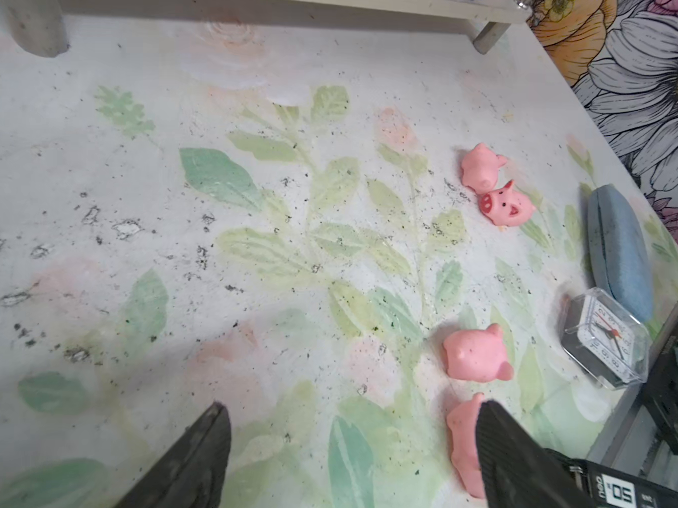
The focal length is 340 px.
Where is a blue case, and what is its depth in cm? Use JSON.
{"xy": [618, 253], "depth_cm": 33.8}
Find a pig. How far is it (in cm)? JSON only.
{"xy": [474, 348], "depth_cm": 21.0}
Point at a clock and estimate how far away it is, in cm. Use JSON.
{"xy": [605, 339], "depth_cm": 28.4}
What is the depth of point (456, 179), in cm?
31.4
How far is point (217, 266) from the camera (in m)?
0.181
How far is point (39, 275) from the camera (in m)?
0.145
